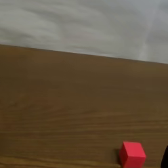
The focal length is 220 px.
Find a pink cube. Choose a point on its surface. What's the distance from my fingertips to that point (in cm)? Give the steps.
Where the fingertips would meet: pixel (54, 158), depth: about 9.6 cm
Pink cube: pixel (132, 154), depth: about 29.9 cm
Ahead = object depth - fingertip depth = 29.9 - 9.6 = 20.3 cm
Right of the fingertips: about 10.8 cm
Down from the fingertips: about 6.9 cm
Straight-line distance = sqrt(ahead^2 + right^2 + down^2) = sqrt(20.3^2 + 10.8^2 + 6.9^2) = 24.0 cm
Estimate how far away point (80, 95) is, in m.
0.46
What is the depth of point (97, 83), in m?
0.51
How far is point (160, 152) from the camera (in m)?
0.34
